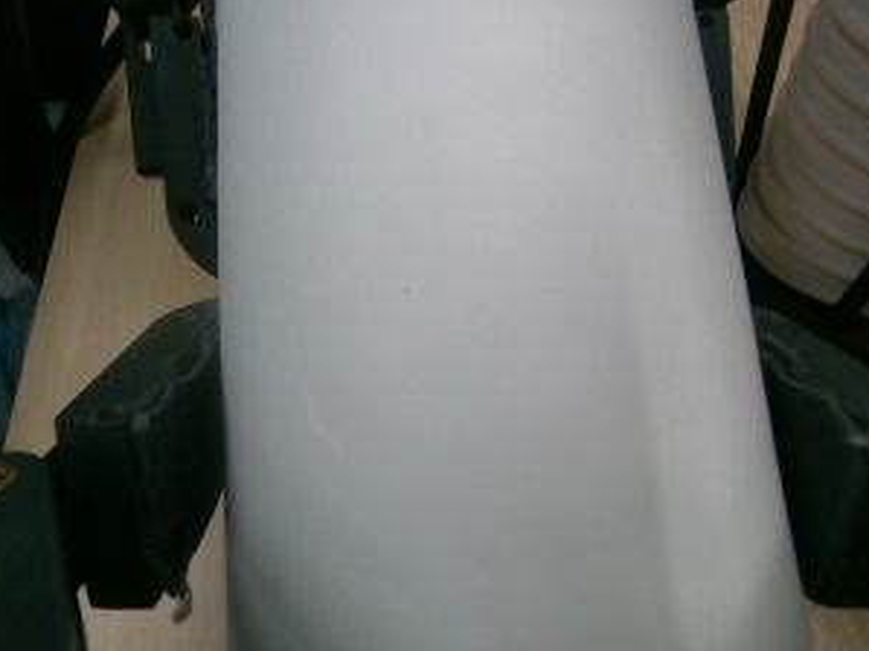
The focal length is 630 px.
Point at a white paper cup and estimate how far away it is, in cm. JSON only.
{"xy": [492, 315], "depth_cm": 6.3}
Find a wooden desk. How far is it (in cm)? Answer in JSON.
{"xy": [111, 303], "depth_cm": 27.0}
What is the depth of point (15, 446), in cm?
23.6
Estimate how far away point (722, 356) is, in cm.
6.8
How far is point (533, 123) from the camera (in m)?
0.066
